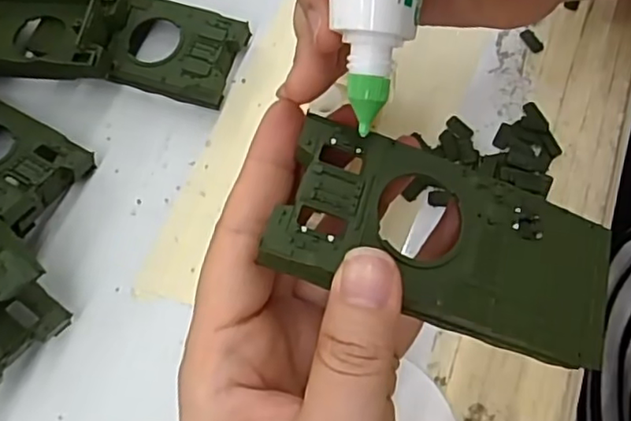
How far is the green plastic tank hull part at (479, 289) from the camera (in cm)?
17.5
